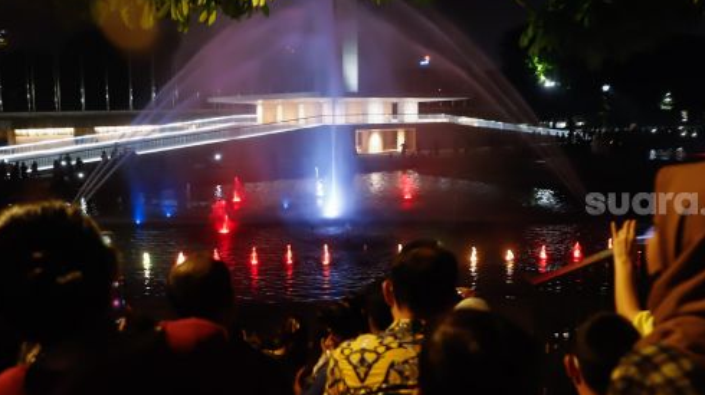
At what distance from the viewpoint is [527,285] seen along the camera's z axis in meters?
14.8

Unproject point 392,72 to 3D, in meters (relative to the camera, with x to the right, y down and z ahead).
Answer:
(4.07, -12.89, 73.81)

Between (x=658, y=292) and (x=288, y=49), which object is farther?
(x=288, y=49)

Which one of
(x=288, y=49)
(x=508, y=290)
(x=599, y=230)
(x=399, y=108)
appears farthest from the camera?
(x=288, y=49)

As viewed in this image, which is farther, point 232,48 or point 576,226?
point 232,48

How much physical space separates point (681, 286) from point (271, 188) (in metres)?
33.3

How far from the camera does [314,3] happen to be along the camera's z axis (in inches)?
1998

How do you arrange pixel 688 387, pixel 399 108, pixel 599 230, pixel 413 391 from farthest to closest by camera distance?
pixel 399 108, pixel 599 230, pixel 413 391, pixel 688 387

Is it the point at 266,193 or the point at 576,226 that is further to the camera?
the point at 266,193

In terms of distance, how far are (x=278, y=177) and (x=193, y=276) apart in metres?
37.4

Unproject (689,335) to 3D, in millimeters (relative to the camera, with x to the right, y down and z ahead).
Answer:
(1025, 420, 2178)

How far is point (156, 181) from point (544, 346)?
30.0m

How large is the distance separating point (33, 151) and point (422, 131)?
89.5 ft

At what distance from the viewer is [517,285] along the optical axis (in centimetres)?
1497

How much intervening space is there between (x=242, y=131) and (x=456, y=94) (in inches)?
1357

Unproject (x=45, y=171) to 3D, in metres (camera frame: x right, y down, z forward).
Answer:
(-12.85, -1.08, 29.84)

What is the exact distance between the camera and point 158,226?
22.8 metres

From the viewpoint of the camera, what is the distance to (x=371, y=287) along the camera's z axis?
472 centimetres

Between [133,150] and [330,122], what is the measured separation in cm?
1584

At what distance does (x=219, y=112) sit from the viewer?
58912 mm

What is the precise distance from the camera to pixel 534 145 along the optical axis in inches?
2059

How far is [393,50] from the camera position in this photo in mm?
75018

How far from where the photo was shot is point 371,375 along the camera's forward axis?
3.04 m
